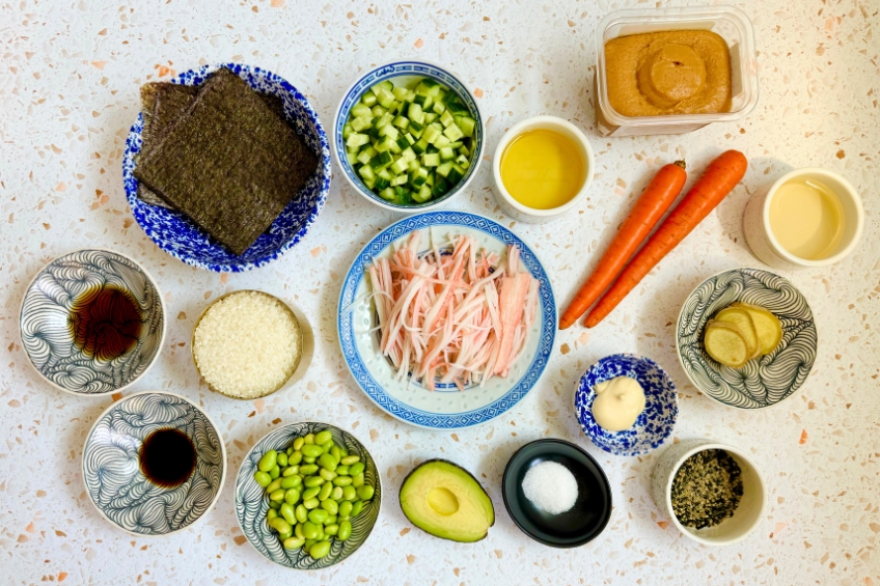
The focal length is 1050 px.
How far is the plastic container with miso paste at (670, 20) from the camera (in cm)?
99.1
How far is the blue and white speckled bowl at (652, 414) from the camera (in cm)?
101.6
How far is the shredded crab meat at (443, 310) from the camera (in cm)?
100.2
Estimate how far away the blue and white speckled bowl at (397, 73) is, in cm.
98.2
